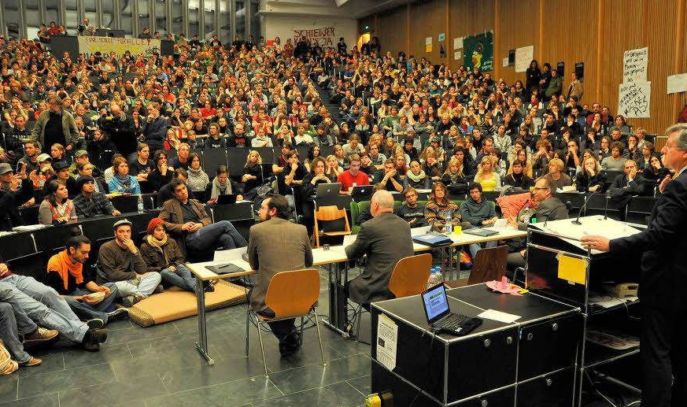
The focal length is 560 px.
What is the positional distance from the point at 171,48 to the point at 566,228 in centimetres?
1868

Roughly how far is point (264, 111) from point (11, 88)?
17.6ft

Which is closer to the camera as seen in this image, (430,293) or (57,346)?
(430,293)

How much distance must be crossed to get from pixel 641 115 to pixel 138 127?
11.5 meters

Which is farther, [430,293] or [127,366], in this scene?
[127,366]

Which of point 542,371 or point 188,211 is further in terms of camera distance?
point 188,211

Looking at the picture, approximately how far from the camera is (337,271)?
490cm

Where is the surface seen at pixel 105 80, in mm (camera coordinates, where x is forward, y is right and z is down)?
(14341, -6101, -3149)

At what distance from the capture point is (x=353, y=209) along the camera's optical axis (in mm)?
7486

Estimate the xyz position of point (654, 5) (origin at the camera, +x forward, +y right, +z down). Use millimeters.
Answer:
(13220, 7262, -4629)

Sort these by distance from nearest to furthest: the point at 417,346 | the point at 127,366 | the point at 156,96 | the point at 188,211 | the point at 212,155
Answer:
the point at 417,346, the point at 127,366, the point at 188,211, the point at 212,155, the point at 156,96

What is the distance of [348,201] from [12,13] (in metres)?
19.4

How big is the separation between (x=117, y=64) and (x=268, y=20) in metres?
8.33

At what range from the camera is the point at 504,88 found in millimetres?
16176

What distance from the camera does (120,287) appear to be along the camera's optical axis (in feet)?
18.2

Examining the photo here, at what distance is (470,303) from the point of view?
3.48m

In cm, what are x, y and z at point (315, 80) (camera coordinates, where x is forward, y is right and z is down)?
(1918, -97, -419)

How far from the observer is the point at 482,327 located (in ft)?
9.89

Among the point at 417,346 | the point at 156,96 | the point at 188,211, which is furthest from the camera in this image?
the point at 156,96

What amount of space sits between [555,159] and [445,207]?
9.16ft

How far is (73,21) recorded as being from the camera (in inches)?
863

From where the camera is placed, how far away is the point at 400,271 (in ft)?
14.4

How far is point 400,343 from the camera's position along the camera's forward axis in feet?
10.4
